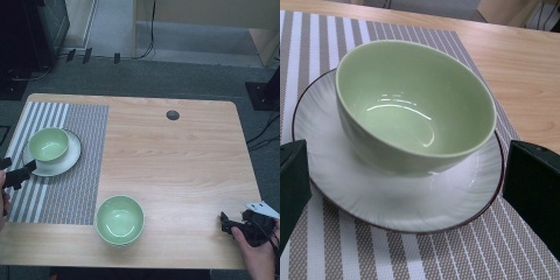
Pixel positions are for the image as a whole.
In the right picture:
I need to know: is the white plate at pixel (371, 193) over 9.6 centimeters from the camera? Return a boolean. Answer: True
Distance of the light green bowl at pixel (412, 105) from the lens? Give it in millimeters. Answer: Depth: 252 millimeters.
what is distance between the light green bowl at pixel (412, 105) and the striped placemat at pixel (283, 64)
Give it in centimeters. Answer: Just about 15 centimeters.
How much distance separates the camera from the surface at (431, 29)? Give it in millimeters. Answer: 408 millimeters or so.
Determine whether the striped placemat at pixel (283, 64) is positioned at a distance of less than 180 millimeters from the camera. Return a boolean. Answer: False
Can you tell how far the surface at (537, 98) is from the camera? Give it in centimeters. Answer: I'd estimate 37 centimeters.
